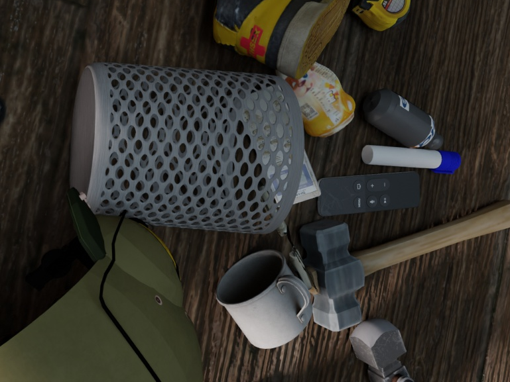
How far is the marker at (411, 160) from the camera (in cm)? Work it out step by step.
Opposite edges: (361, 155), (460, 163)
Actual size across the line of sight: about 12.3 cm
Size in the image = sqrt((460 - 361)^2 + (163 - 155)^2) = 99 px
Focal length: about 610 px
Distance from the camera = focal length * actual size / size in the image = 610 * 12.3 / 99 = 75.8 cm
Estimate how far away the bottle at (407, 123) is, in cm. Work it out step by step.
Opposite edges: (364, 97), (441, 146)
Actual size across the line of sight: about 11.0 cm
Size in the image = sqrt((441 - 364)^2 + (146 - 97)^2) = 91 px
Distance from the camera = focal length * actual size / size in the image = 610 * 11.0 / 91 = 73.7 cm
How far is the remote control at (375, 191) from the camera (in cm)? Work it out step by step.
Opposite edges: (318, 197), (420, 190)
Actual size across the line of sight: about 12.4 cm
Size in the image = sqrt((420 - 318)^2 + (197 - 190)^2) = 102 px
Distance from the camera = focal length * actual size / size in the image = 610 * 12.4 / 102 = 74.2 cm
